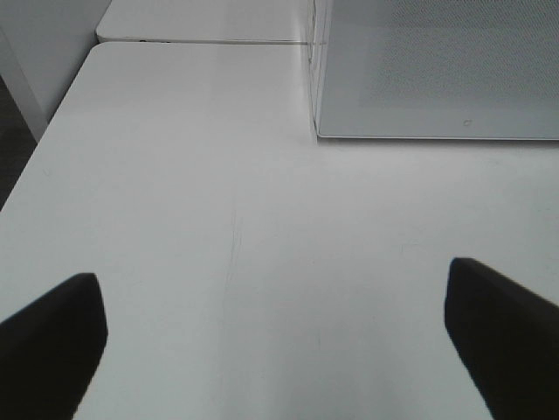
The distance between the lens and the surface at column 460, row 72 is 47.2 cm.
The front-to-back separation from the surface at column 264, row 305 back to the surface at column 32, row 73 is 17.6 cm.
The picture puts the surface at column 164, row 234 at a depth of 45.8 cm.
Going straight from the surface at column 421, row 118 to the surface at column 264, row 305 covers 29.2 cm.
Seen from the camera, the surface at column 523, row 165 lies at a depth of 52.4 cm.
